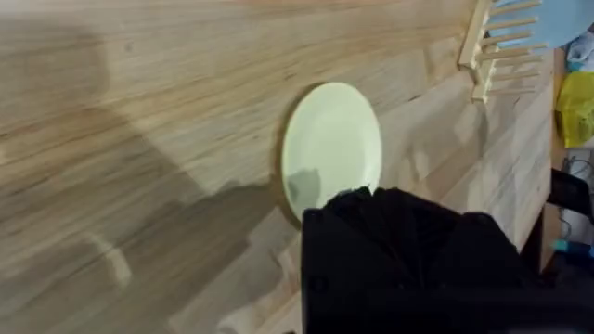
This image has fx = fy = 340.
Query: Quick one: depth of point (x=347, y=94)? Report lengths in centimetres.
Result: 26.0 cm
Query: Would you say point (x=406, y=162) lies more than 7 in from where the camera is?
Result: yes
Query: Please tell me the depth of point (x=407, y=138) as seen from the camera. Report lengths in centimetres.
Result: 34.4 cm
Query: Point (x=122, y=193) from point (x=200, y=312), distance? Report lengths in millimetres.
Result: 80 mm
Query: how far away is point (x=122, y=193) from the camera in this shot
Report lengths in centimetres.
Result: 15.4 cm
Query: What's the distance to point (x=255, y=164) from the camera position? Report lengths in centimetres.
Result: 20.7 cm
